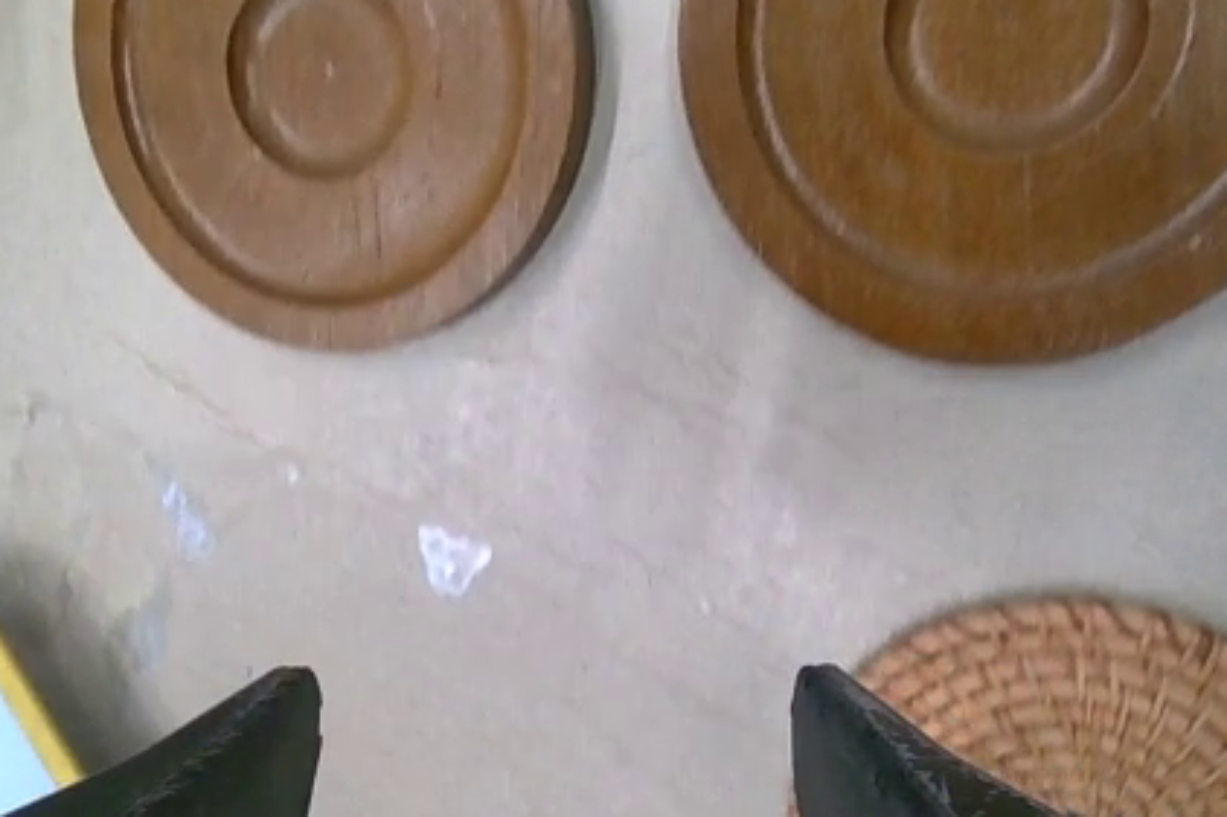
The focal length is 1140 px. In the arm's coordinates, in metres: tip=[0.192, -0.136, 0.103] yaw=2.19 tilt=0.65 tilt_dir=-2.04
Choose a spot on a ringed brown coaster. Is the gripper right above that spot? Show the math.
Ringed brown coaster: pixel (332, 53)
Spot straight below the gripper: (718, 518)
Offset right in the image ≈ -0.077 m
Offset up in the image ≈ 0.090 m
Image right, in the arm's axes = (cos(yaw), sin(yaw)) = (cos(2.19), sin(2.19)) = (-0.580, 0.814)
Image up, in the arm's axes = (-sin(yaw), cos(yaw)) = (-0.814, -0.580)
Move = offset right × image right + offset up × image up = -0.077 × (-0.580, 0.814) + 0.090 × (-0.814, -0.580) = (-0.029, -0.115) m
Goal = tip + move = (0.192, -0.136) + (-0.029, -0.115) = (0.163, -0.251) m
Length of the move = √((-0.029)² + (-0.115)²) = 0.119 m
Lined up (within 0.02 m)? 0.119 ≥ 0.02, so no
